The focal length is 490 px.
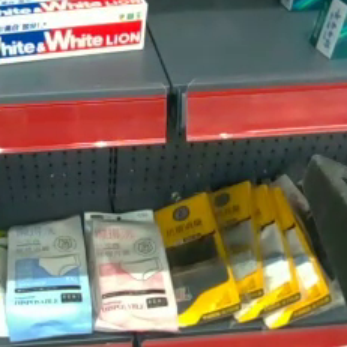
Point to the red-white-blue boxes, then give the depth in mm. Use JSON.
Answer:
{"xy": [24, 41], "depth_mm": 404}

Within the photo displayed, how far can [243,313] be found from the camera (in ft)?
2.39

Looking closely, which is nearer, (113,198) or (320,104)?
(320,104)

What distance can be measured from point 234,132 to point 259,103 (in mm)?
30

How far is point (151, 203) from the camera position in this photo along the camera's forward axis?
88.4 cm

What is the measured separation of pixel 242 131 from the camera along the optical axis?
16.64 inches

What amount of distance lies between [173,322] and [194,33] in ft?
1.30

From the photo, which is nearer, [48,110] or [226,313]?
[48,110]

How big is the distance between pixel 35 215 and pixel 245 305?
36.9 centimetres

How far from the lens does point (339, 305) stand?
765 mm

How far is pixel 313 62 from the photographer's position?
0.45 meters

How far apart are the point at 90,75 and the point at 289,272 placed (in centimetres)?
47.3

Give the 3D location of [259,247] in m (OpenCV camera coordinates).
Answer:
(0.125, 0.113, 0.795)

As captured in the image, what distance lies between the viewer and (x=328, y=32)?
0.46m

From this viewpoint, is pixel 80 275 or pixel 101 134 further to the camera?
pixel 80 275

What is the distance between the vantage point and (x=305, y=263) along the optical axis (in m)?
0.77

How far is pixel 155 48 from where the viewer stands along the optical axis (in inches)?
17.69

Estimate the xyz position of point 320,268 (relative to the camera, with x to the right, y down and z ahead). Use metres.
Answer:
(0.206, 0.137, 0.765)
